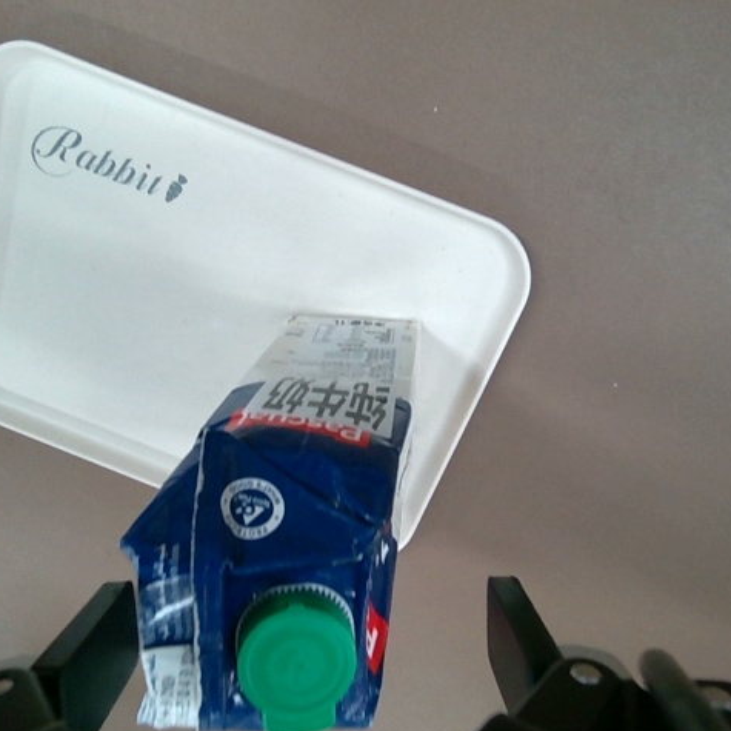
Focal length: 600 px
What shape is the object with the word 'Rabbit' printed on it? Rectangle with rounded corners
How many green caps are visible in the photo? There is one green cap.
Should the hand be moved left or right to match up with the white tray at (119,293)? Left
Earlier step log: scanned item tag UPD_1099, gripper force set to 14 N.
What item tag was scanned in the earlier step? The scanned item tag was UPD_1099.
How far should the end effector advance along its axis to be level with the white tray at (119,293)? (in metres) Around 0.187 m
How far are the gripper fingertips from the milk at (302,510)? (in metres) Around 0.023 m
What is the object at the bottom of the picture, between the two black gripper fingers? A milk carton
